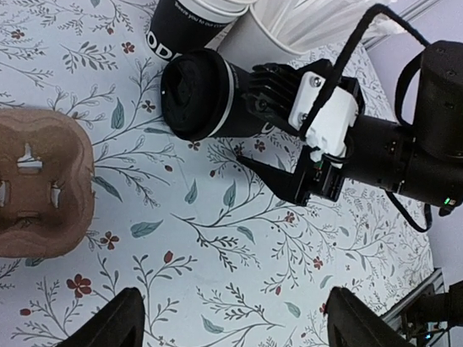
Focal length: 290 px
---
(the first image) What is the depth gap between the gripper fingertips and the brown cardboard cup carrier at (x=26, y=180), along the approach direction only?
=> 10 centimeters.
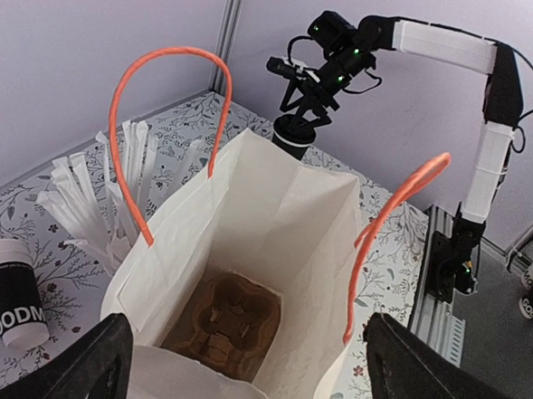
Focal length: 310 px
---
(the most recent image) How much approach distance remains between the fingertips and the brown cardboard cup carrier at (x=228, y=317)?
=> 21 centimeters.
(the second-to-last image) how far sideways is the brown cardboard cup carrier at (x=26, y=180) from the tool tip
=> 17 centimeters left.
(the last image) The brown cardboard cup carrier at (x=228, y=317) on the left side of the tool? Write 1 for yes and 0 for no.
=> 1
